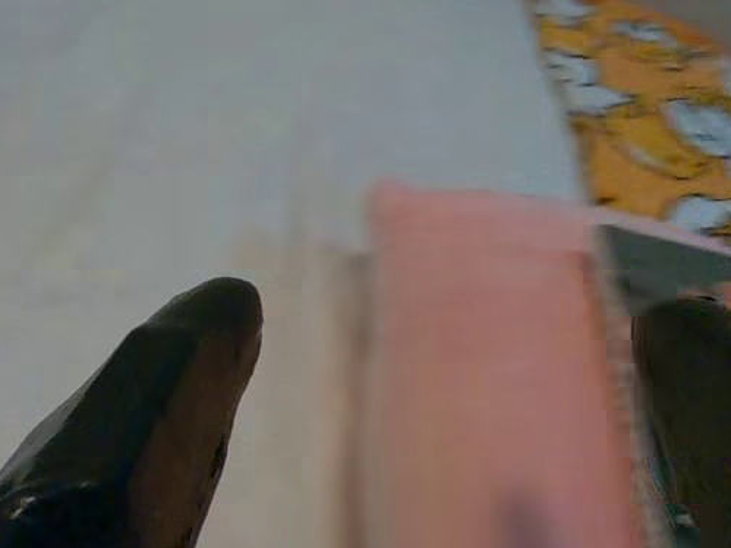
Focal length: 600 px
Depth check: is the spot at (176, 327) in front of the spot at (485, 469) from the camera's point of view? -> yes
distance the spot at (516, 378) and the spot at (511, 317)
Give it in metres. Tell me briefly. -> Somewhere around 0.028 m.
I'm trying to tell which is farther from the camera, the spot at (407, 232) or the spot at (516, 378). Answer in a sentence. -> The spot at (407, 232) is further.
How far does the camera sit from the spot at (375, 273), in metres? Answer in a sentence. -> The camera is 0.313 m from the spot at (375, 273).
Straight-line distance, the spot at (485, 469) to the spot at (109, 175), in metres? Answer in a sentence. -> It comes to 0.301 m.
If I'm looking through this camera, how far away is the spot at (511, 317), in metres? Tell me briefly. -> Around 0.226 m.
